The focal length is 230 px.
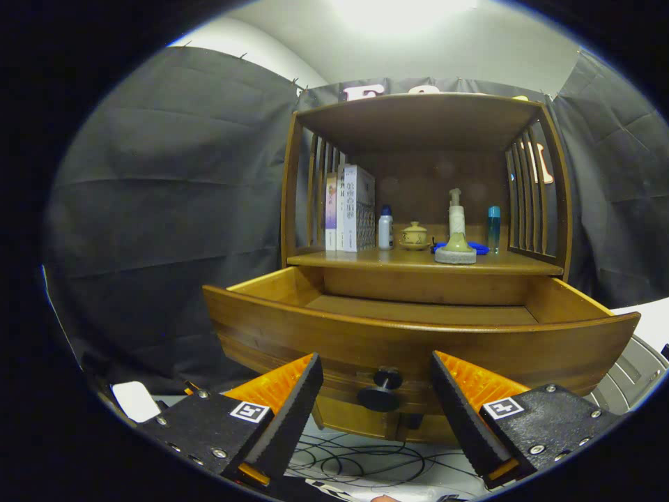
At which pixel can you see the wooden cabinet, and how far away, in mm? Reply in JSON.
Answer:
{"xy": [426, 119], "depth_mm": 429}

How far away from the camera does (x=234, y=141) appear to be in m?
0.949

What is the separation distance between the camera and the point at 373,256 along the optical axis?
47.8 cm

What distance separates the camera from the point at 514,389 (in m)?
0.061

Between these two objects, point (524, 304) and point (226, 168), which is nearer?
point (524, 304)

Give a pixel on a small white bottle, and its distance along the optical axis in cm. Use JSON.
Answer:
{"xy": [386, 229], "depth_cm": 59.7}

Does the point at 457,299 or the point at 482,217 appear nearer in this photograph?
the point at 457,299

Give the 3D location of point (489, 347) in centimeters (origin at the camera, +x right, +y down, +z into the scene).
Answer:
(10.7, 7.9, 12.0)

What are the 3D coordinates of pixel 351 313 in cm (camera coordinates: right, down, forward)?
(3.1, 14.1, 43.5)

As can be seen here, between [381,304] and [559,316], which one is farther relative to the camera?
[381,304]

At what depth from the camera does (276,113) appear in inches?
45.01

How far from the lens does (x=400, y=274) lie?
0.472 m

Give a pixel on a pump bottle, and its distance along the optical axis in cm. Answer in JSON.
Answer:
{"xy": [456, 237], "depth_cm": 36.4}

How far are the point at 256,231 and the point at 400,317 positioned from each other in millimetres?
888

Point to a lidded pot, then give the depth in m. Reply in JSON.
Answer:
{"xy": [415, 235], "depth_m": 0.568}

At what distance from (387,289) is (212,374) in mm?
981

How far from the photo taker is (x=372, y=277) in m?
0.504

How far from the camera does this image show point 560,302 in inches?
8.10

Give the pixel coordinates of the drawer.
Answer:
(421, 335)

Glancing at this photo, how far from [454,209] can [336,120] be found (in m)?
0.417

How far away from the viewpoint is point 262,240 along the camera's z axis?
1100mm

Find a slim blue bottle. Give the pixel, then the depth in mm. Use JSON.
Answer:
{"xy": [494, 229], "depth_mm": 500}

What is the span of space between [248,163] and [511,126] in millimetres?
1118
